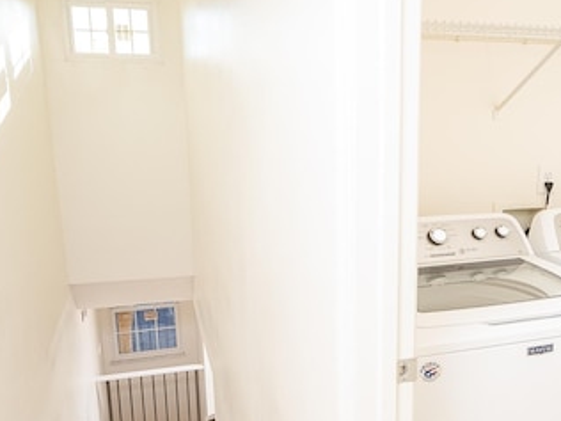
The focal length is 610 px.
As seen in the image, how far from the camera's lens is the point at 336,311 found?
51.2 inches

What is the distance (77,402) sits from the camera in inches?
192

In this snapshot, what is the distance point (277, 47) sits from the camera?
1.73m

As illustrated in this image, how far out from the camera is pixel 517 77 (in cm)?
256

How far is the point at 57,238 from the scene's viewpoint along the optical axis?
15.1ft

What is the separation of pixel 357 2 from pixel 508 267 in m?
1.37

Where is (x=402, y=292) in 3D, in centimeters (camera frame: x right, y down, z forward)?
(26, 17, 126)

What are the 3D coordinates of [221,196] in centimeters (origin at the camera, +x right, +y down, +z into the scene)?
(-29, -6, 313)

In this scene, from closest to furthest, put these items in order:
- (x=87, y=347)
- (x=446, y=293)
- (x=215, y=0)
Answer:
(x=446, y=293), (x=215, y=0), (x=87, y=347)

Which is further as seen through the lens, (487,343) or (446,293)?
(446,293)

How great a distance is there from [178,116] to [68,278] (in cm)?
150

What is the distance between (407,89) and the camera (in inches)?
47.1

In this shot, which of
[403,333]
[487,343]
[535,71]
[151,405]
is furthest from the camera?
[151,405]

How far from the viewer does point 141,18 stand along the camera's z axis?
4.79m

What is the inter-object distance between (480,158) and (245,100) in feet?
3.37

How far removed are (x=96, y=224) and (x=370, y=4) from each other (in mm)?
4089

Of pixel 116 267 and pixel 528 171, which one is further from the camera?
pixel 116 267

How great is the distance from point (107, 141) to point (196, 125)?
0.99 m

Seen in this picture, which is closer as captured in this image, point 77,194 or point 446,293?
point 446,293

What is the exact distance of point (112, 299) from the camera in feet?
16.9

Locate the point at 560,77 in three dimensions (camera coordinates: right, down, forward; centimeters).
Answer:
(121, -58, 260)

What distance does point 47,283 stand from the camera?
13.3 ft

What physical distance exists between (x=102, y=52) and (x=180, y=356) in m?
4.63
